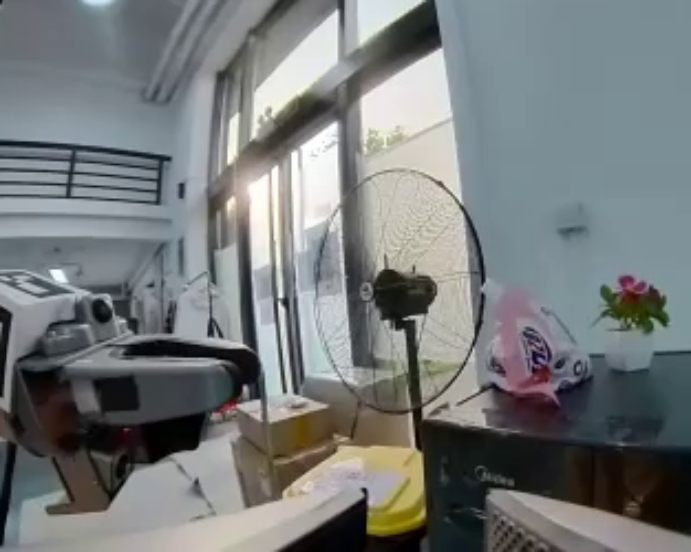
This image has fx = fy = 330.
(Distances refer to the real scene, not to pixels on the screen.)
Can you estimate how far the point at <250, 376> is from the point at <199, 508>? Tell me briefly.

Best guess: 193.2cm.

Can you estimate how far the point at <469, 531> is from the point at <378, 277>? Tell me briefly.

Best guess: 84.9cm.

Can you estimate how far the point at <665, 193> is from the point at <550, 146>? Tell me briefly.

Best guess: 36.0cm.

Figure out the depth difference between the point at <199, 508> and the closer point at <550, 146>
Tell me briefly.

Around 68.7cm deeper.

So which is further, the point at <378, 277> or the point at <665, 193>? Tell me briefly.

The point at <378, 277>, by depth.

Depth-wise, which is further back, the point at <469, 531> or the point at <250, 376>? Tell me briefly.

The point at <469, 531>, by depth.

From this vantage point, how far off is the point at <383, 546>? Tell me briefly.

Somewhere near 57.5cm.

